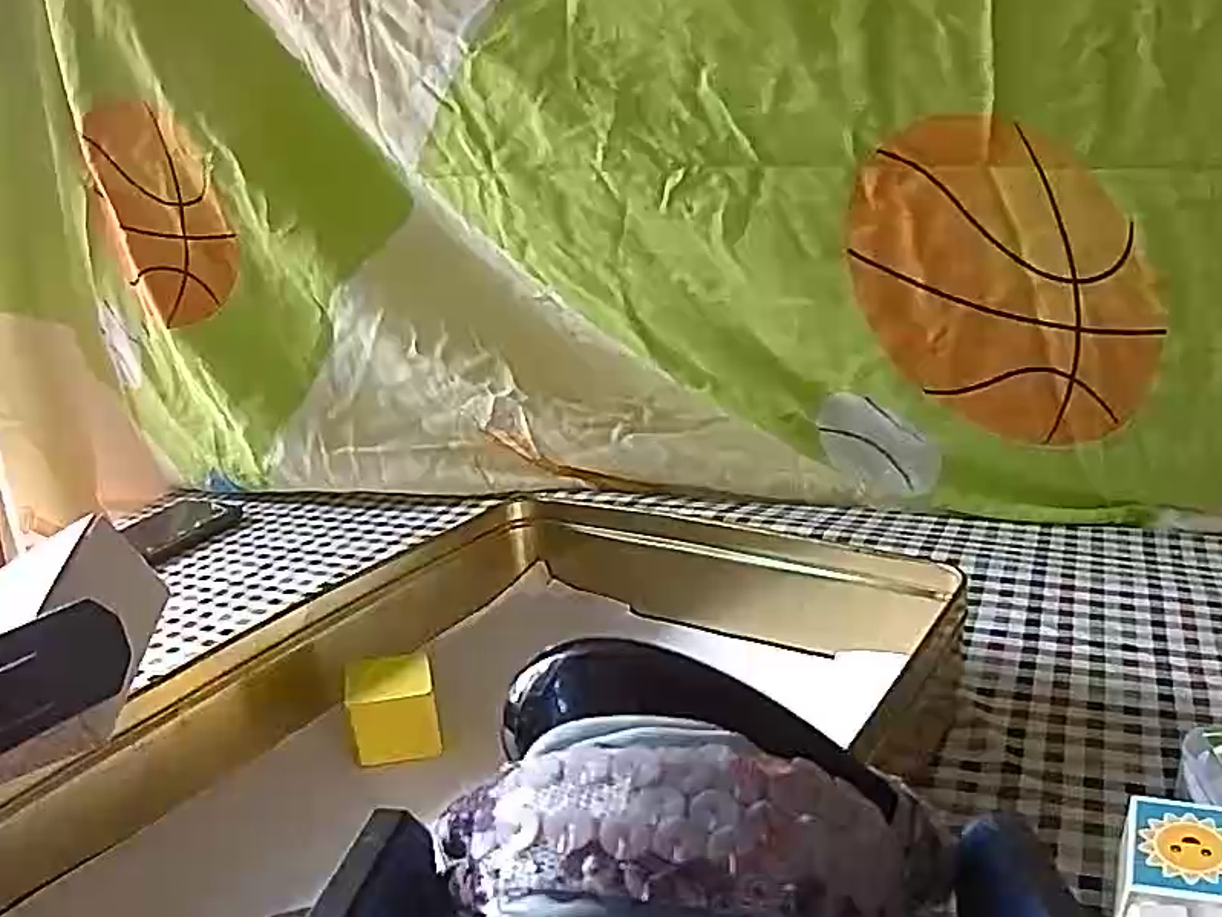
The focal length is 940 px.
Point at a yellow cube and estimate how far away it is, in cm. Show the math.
Position in the image: (392, 709)
Opposite edges: (383, 657), (399, 765)
Span in the image = √((399 − 383)² + (765 − 657)²) = 109 px
True span ≈ 3.6 cm
Depth = focal length × true span ÷ span in the image = 940 × 3.6 ÷ 109 = 31.0 cm
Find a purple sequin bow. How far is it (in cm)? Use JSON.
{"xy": [680, 856], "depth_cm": 8.6}
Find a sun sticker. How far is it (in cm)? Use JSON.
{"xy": [1193, 856], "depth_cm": 19.4}
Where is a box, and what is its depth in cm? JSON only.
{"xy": [68, 596], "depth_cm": 14.8}
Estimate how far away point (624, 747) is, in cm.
9.6
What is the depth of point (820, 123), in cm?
39.5
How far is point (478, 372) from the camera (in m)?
0.518
